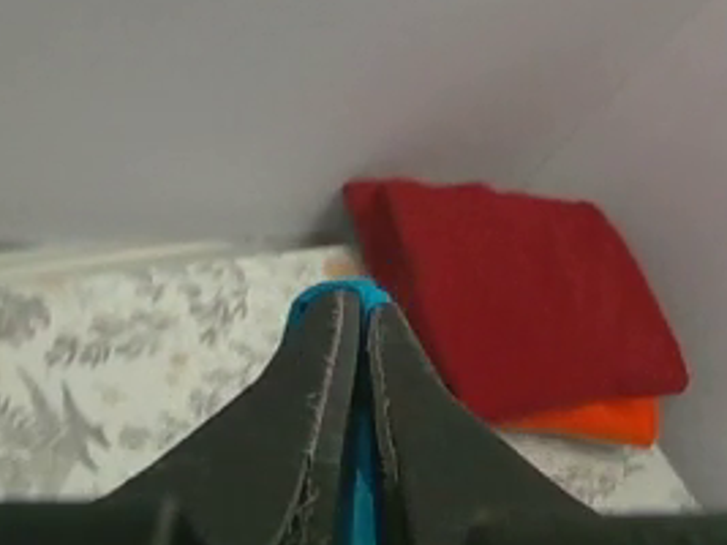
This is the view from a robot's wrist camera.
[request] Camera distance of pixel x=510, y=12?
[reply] 30.3 inches
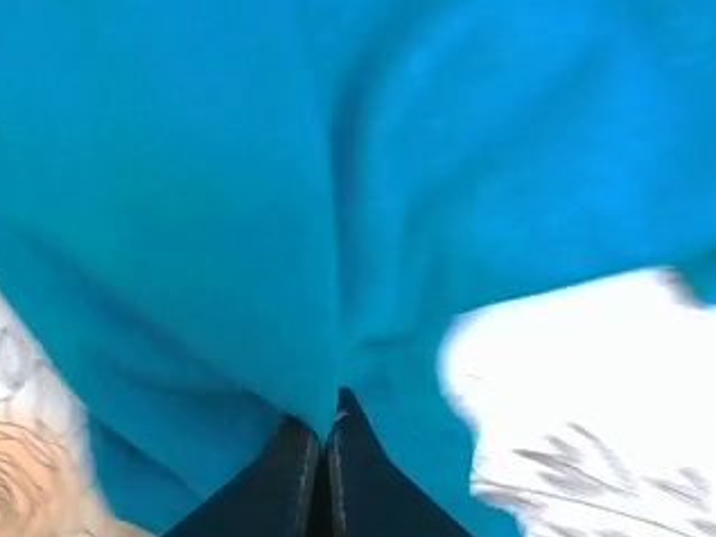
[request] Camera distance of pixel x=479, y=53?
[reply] 7.7 inches
